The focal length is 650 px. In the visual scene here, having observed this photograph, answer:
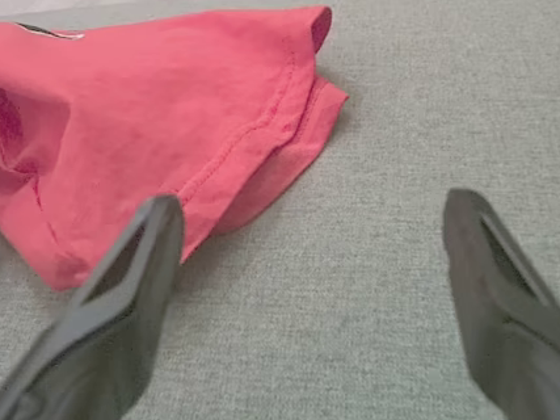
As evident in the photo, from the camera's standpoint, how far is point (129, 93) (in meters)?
0.243

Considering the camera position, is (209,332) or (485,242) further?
(209,332)

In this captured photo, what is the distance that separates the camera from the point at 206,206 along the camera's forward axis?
216 millimetres

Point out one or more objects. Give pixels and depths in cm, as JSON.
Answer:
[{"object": "garment", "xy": [93, 109], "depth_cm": 22.5}]

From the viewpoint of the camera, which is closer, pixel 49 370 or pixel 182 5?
pixel 49 370

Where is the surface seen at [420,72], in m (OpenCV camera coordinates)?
(0.065, -0.064, 0.295)

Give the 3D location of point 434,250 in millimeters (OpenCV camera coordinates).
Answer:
(51, 13, 212)

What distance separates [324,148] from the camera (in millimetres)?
259

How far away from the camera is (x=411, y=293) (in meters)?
0.202

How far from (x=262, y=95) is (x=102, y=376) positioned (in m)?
0.208

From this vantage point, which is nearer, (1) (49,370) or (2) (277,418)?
(1) (49,370)

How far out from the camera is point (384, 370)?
0.607ft

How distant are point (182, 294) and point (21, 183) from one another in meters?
0.087

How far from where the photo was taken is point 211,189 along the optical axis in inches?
8.70

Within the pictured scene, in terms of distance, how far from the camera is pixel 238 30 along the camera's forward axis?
30.1 centimetres

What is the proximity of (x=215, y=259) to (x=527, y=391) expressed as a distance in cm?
15.6

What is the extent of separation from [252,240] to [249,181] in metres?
0.026

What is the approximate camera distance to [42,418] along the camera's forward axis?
0.236ft
